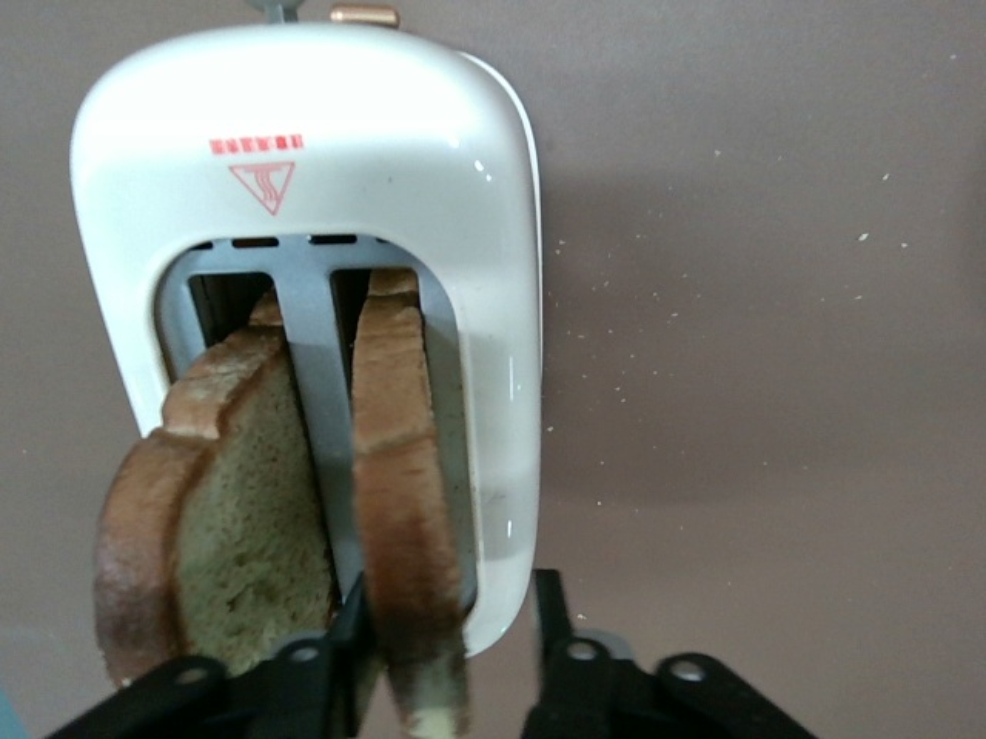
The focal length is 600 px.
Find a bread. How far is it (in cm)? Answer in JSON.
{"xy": [402, 514], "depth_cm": 11.8}
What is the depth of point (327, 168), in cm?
15.0
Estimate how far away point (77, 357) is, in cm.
35.6
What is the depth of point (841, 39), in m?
0.273
